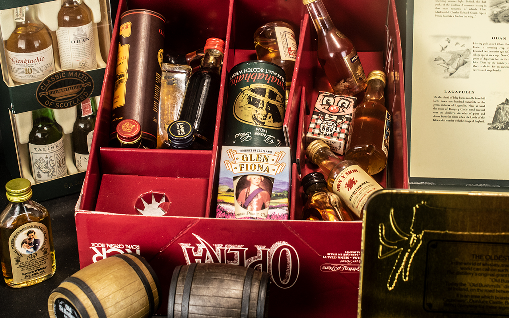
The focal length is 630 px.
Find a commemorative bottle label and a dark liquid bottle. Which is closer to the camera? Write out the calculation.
Commemorative bottle label: at (30, 252), depth ≈ 54.8 cm
Dark liquid bottle: at (204, 94), depth ≈ 61.1 cm
Compare the depths: 54.8 < 61.1
Closer: commemorative bottle label
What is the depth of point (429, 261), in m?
0.423
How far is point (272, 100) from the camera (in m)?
0.582
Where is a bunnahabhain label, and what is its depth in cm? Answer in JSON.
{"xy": [255, 105], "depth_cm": 57.6}
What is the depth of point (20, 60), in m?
0.598
